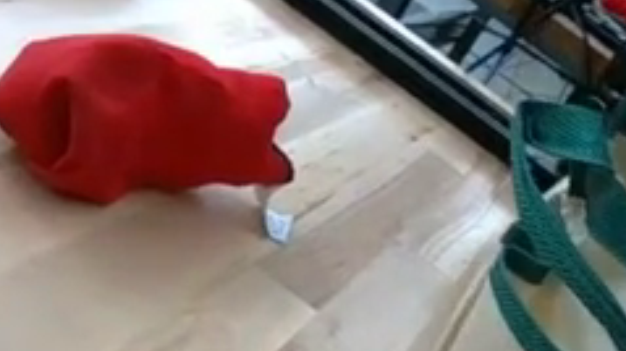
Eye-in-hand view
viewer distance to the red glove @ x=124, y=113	0.346 meters
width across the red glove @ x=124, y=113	0.066 meters
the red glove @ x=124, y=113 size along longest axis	0.125 meters
